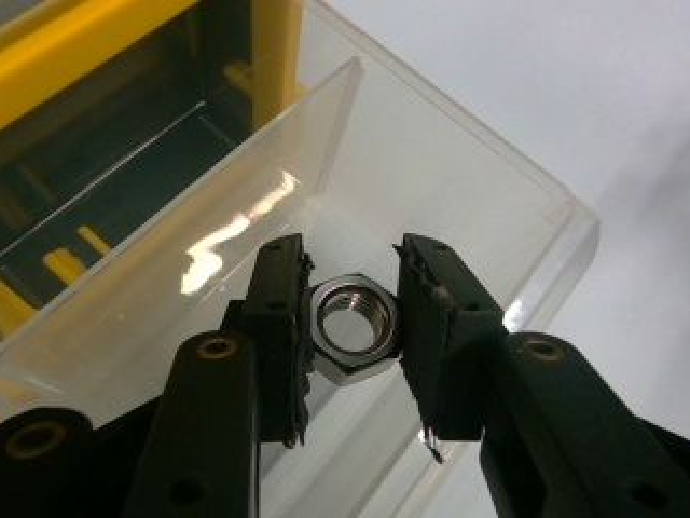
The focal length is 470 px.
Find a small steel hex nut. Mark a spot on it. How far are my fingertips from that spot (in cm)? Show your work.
Where the fingertips would meet: pixel (348, 290), depth ≈ 11.4 cm
Small steel hex nut: pixel (354, 294), depth ≈ 10.2 cm
Ahead = object depth - fingertip depth = 10.2 - 11.4 = -1.2 cm
Right of the fingertips ≈ 0.0 cm
Down from the fingertips ≈ 0.0 cm
Straight-line distance = √(ahead² + right² + down²) = √((-1.2)² + 0.0² + 0.0²) = 1.2 cm
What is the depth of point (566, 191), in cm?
11.5
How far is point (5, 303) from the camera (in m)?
0.161
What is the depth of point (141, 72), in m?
0.168
